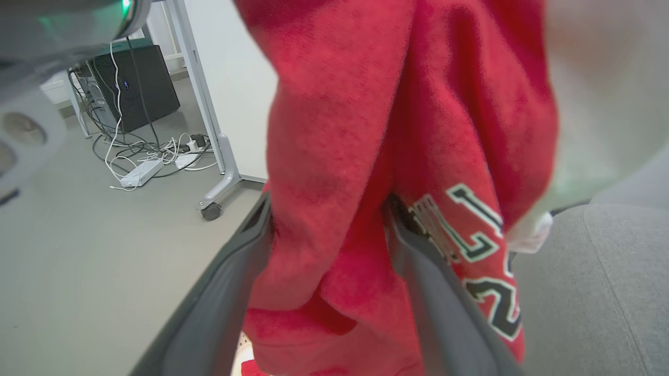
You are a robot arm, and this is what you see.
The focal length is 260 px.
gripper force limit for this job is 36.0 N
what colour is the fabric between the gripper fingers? red
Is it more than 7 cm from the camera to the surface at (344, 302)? yes
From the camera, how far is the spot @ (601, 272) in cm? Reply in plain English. 26.4 cm or so.
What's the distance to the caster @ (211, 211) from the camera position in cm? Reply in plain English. I'd say 84.8 cm.
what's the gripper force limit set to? 36.0 N
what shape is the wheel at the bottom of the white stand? the wheel is round.
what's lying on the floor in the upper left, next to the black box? a tangle of cables and power strips
